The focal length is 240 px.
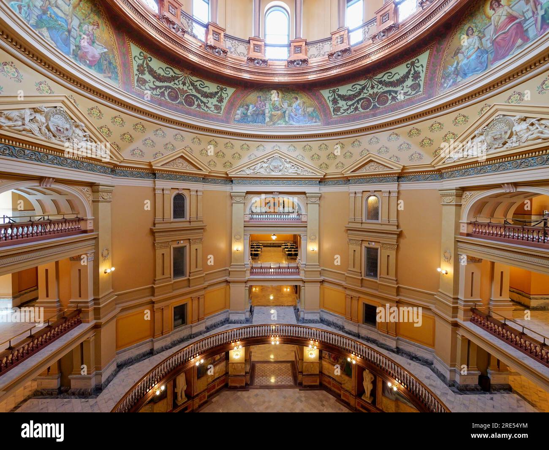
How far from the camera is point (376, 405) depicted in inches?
485

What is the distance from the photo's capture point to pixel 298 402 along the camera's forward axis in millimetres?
13047

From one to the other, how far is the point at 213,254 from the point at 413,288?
37.3 feet

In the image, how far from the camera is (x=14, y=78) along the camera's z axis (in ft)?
23.9

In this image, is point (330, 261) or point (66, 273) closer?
point (66, 273)

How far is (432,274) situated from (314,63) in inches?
529

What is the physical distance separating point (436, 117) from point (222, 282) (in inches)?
576

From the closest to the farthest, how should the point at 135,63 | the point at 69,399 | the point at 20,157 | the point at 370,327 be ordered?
the point at 20,157, the point at 69,399, the point at 135,63, the point at 370,327

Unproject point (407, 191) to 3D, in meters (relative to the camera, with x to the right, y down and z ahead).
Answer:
(6.95, -1.77, 12.75)

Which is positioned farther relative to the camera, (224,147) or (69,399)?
(224,147)

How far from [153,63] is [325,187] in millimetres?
11485

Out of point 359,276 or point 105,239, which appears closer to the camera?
point 105,239

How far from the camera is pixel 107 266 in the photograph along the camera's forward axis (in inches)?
436

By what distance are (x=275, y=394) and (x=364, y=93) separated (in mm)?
17727

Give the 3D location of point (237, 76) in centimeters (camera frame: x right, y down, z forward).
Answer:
(-218, -865, 1421)

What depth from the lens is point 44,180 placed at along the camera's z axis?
8.27 meters

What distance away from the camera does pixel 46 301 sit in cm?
1045

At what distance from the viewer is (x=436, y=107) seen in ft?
37.1

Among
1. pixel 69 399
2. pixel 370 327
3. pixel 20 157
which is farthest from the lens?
pixel 370 327

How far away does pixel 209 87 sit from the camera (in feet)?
47.2

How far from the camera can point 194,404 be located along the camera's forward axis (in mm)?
12625

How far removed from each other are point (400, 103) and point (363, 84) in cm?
248

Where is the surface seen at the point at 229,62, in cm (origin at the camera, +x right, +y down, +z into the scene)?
(-258, -929, 1395)
